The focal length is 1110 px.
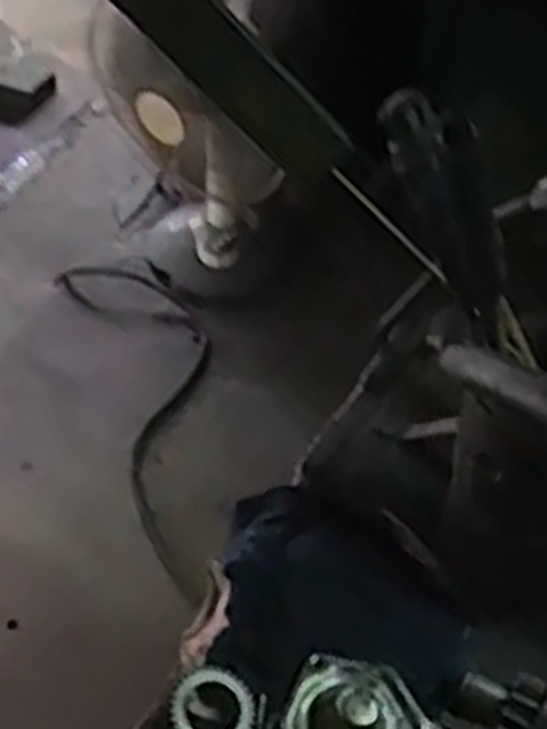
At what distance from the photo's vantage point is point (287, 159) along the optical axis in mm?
477

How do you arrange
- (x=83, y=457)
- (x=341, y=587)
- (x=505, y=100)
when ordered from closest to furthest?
(x=341, y=587) < (x=83, y=457) < (x=505, y=100)

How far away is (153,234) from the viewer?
245.6 centimetres

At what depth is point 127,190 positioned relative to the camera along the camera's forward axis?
8.479 feet

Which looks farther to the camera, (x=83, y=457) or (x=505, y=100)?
(x=505, y=100)

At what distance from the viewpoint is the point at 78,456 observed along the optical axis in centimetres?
191.4

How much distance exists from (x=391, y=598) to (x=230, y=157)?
1660 mm

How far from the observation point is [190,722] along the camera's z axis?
0.577 meters

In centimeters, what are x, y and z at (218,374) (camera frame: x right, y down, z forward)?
(-10.2, 1.8, 205.0)

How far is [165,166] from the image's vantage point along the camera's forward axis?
2.536m

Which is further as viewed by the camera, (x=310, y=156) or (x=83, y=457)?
(x=83, y=457)

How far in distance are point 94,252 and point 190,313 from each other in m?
0.466

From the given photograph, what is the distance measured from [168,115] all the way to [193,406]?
51.3 cm

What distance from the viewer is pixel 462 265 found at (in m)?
0.485

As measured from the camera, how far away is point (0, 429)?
1952 millimetres

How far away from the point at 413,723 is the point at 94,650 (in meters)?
1.128

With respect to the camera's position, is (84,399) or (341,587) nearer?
(341,587)

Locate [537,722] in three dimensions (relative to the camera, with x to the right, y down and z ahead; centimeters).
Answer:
(13.7, 18.5, 57.0)

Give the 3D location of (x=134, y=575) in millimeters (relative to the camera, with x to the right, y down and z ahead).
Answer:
(-220, 334, 1737)

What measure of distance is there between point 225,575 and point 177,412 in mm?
1324

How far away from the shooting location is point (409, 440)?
73.7cm

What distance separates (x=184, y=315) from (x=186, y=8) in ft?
5.787

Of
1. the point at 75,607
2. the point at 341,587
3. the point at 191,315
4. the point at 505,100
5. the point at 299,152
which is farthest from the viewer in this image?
the point at 505,100
